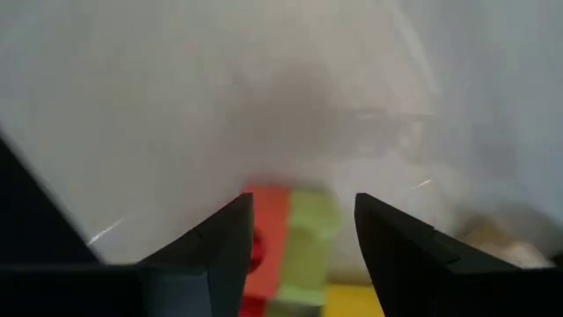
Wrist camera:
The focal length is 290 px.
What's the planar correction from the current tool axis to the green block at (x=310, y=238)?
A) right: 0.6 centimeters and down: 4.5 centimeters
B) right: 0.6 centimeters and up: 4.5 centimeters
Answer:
A
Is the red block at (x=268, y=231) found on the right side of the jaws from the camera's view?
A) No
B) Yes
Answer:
A
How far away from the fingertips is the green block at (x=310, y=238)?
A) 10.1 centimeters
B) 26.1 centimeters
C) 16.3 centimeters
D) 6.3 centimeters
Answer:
D
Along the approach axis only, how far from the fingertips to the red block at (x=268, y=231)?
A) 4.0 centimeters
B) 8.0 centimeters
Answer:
A
